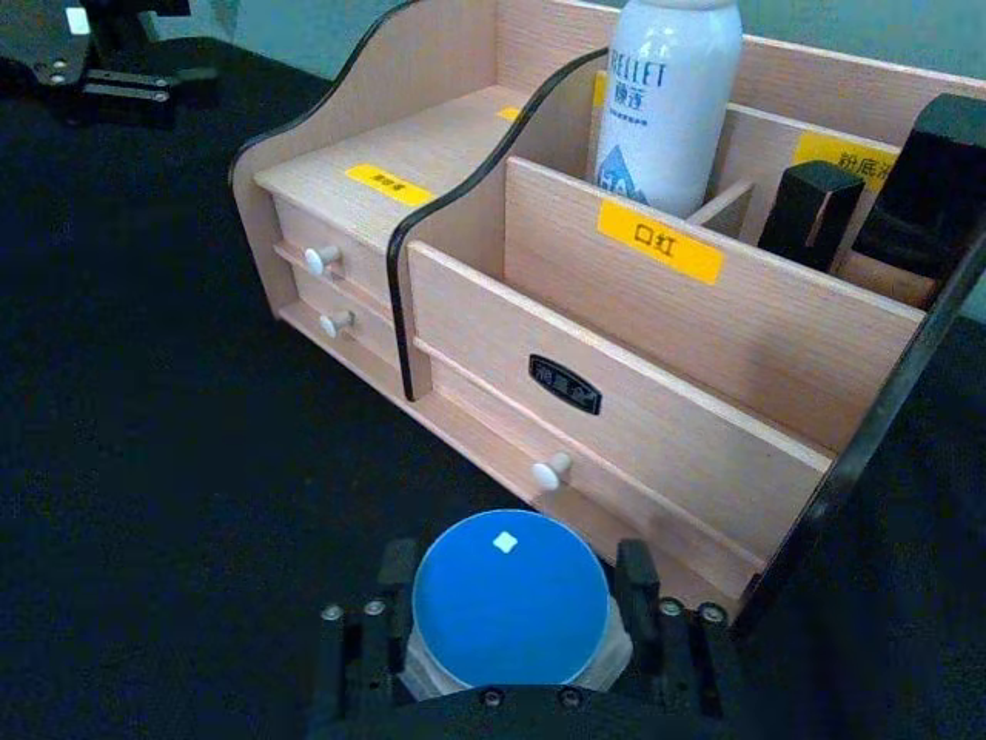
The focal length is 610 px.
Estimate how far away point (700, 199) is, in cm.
23.8
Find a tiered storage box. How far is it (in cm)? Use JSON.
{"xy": [464, 309], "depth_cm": 22.4}
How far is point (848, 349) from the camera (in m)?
0.188
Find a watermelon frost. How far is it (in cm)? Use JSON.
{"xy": [512, 598], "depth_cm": 14.6}
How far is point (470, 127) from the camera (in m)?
0.329
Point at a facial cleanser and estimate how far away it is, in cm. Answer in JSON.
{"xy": [666, 93], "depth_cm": 20.1}
